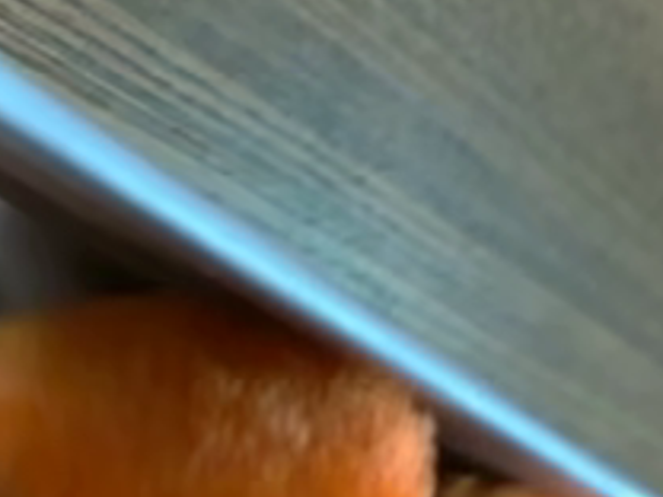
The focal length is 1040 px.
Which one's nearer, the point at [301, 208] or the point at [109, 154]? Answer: point at [109, 154]
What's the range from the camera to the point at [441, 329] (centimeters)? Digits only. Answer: 18.7
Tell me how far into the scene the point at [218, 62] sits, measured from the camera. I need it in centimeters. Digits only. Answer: 14.6
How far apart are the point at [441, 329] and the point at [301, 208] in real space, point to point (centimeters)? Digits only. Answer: 4.1
